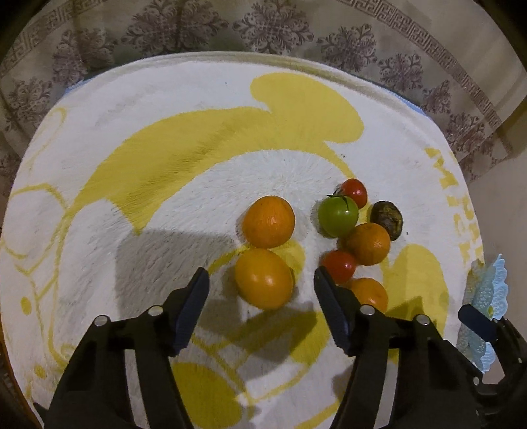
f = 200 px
**Does nudging the orange near (268, 221) on its right side, as the camera sees it, move it farther or closer, relative to the dark fruit near (387, 219)?**
farther

**Moving the white-and-yellow towel near (165, 205) away from the photo's centre by pulling: which side is the puller on, left or right?**
left

